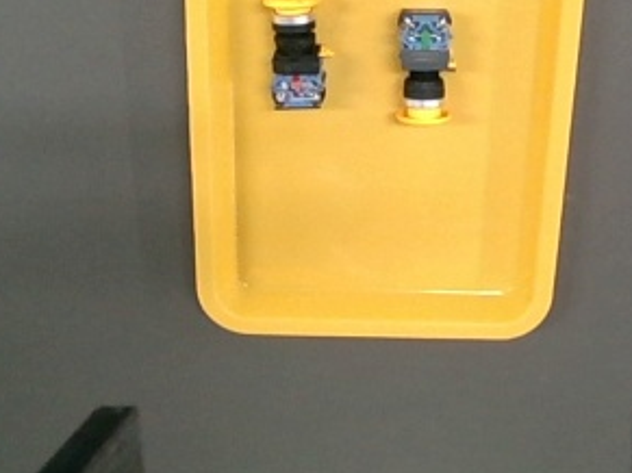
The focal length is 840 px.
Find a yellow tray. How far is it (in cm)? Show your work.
Pixel: (346, 222)
Endpoints: (190, 101), (569, 114)
Size in pixels = sqrt((569 - 190)**2 + (114 - 101)**2) = 379 px
Physical size ~ 26.7 cm
Distance from the camera = focal length * physical size / size in pixels = 840 * 26.7 / 379 = 59.2 cm
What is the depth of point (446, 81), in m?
0.610
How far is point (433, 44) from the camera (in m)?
0.571
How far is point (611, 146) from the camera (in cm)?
63.3
